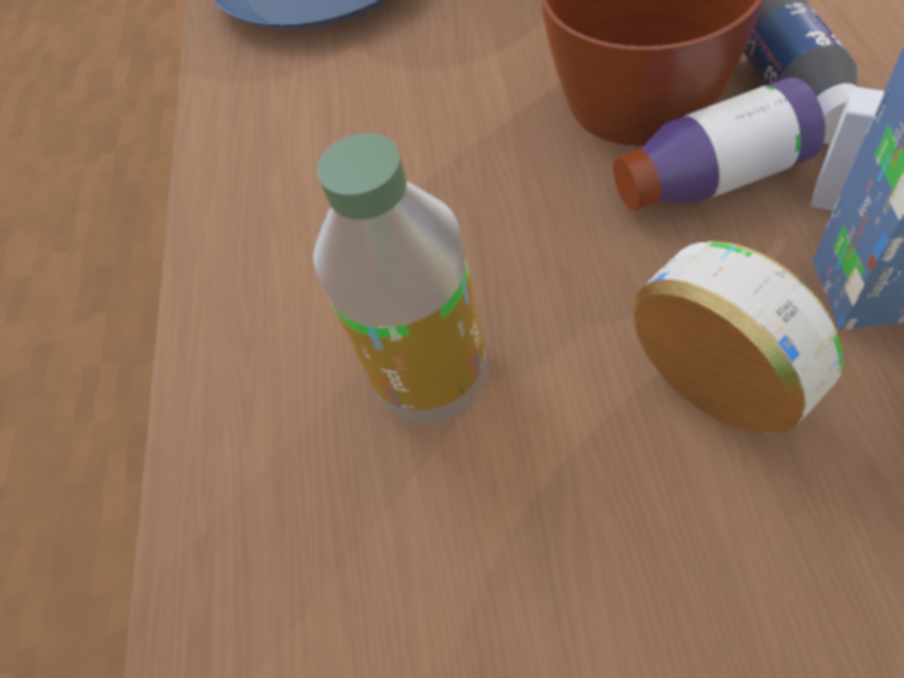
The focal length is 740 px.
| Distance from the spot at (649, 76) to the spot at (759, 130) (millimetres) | 64 |
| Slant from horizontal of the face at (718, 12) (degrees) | 78 |
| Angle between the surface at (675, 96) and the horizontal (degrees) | 79 |
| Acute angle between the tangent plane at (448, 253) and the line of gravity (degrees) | 29 |
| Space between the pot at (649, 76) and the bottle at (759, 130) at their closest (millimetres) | 8 |
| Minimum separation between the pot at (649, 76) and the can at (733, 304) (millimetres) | 114 |
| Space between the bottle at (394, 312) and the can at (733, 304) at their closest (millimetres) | 71 |
